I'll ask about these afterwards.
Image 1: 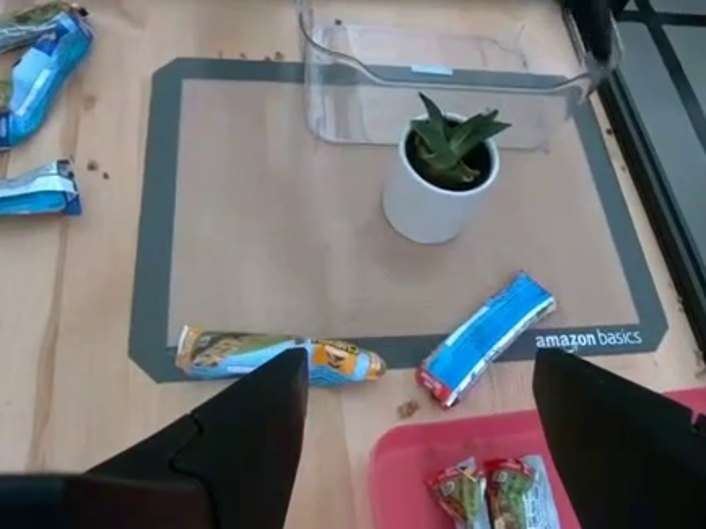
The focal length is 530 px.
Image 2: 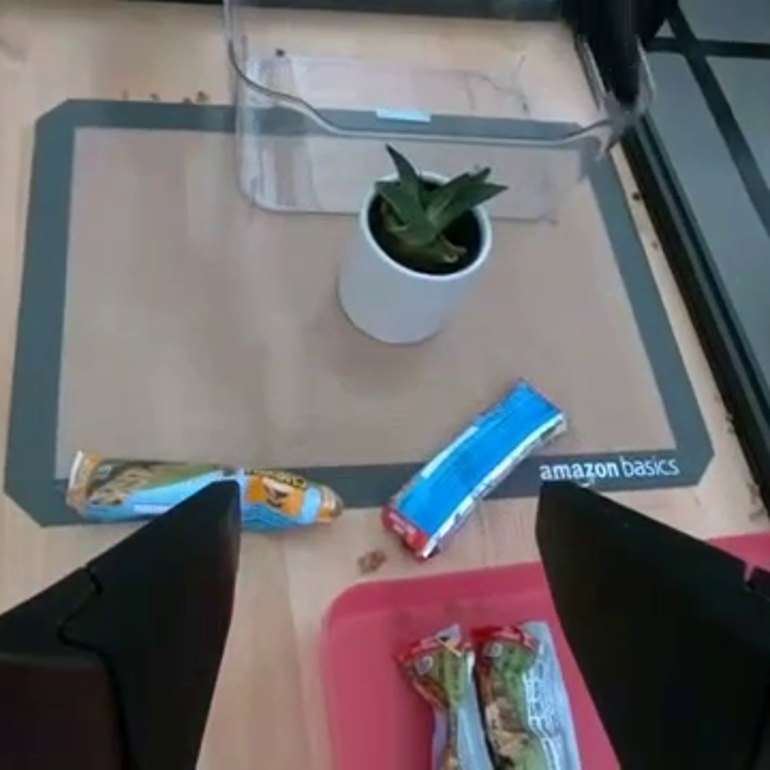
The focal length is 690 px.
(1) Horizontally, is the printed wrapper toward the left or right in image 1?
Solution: left
